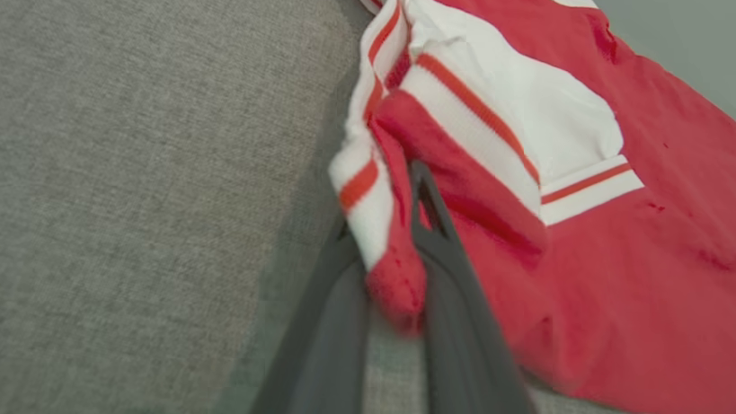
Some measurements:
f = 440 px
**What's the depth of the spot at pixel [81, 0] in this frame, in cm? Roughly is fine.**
13 cm.

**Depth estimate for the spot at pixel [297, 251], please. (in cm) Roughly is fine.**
13 cm.

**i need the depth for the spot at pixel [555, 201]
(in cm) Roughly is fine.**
17 cm.

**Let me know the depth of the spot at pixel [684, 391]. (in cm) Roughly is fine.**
17 cm.

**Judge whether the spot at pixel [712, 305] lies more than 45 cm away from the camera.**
No.

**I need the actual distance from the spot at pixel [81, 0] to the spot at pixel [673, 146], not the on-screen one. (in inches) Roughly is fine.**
12 in.

